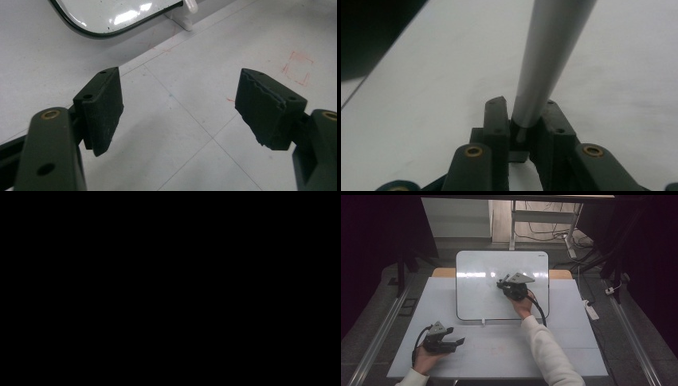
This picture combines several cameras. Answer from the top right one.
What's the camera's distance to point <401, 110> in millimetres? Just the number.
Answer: 176
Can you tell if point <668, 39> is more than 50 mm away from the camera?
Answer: yes
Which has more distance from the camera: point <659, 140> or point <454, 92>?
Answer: point <454, 92>
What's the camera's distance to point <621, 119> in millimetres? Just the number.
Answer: 107
